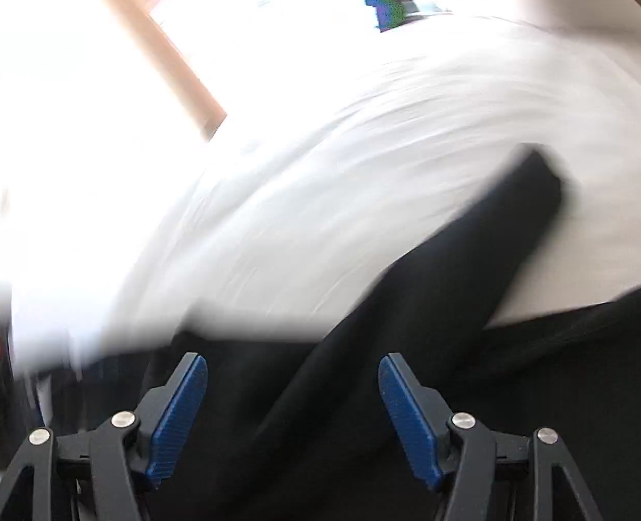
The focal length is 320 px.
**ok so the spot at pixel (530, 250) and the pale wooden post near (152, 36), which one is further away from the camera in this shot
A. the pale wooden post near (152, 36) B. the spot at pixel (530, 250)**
A. the pale wooden post near (152, 36)

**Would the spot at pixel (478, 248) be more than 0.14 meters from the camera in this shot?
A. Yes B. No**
A. Yes

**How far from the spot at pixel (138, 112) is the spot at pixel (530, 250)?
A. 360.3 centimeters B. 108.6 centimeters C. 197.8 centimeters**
C. 197.8 centimeters

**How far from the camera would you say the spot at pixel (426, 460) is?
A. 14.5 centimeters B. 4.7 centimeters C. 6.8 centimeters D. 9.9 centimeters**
C. 6.8 centimeters

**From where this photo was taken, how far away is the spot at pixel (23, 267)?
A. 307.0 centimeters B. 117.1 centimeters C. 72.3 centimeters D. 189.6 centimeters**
C. 72.3 centimeters

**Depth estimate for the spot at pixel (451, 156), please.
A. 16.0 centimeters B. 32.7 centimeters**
B. 32.7 centimeters

